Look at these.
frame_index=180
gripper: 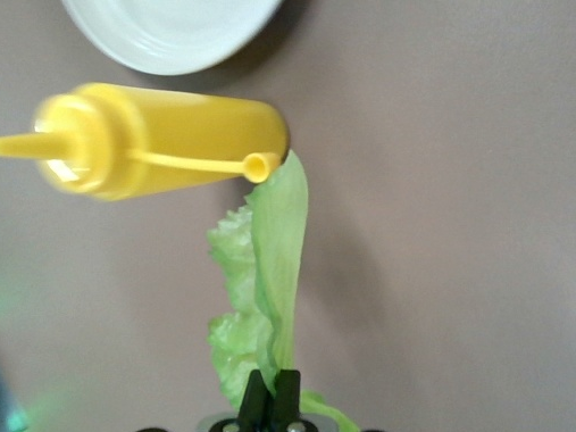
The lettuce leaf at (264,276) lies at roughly 15.0 cm from the camera.
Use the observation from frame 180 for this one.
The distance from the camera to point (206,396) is 36.1 cm.
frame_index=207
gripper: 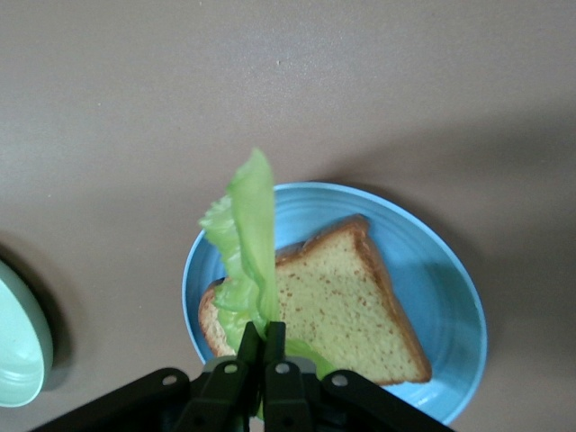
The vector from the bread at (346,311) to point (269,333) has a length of 8.6 cm.
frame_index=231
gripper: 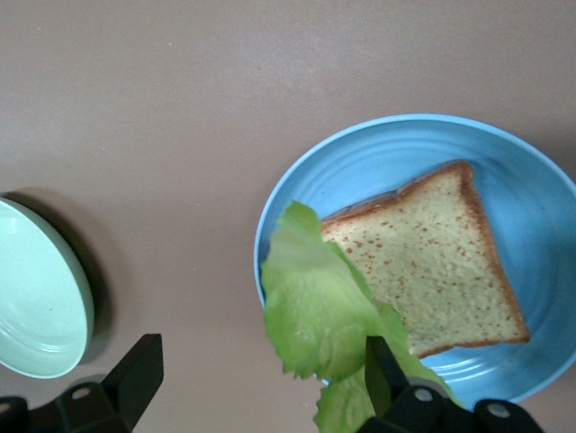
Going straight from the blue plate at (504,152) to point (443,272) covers 7.3 cm.
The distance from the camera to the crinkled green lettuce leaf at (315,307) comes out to 14.9 cm.
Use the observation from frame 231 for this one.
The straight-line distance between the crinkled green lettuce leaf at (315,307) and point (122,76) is 22.7 cm.
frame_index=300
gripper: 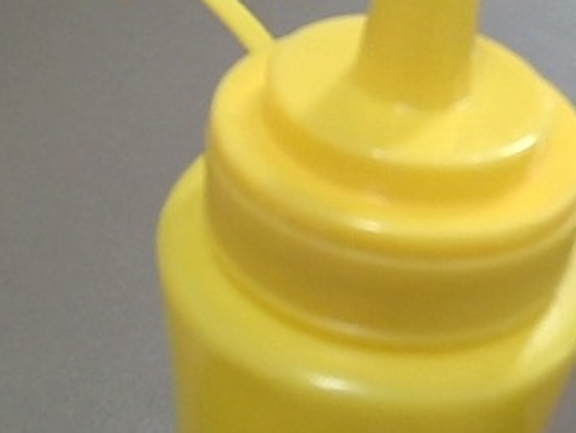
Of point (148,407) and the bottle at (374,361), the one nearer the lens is the bottle at (374,361).
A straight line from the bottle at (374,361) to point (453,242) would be 1.3 cm long.
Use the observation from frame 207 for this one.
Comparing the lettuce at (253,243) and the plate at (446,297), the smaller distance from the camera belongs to the lettuce.
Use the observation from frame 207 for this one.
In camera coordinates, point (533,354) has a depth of 21.3 cm.
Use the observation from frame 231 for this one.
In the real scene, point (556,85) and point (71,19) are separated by 32.3 cm, point to point.
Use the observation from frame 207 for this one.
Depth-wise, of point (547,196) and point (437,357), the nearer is point (547,196).
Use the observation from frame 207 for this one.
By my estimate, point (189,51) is 22.1 cm from the camera.
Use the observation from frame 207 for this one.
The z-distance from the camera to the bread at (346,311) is 21.8 cm.
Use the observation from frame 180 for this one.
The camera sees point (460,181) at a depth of 24.8 cm.
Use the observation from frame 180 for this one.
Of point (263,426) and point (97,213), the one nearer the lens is point (263,426).
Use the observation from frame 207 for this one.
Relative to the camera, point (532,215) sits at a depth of 19.0 cm.
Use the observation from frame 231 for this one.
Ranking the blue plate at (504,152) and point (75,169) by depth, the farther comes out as point (75,169).
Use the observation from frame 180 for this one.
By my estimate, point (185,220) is 33.5 cm from the camera.
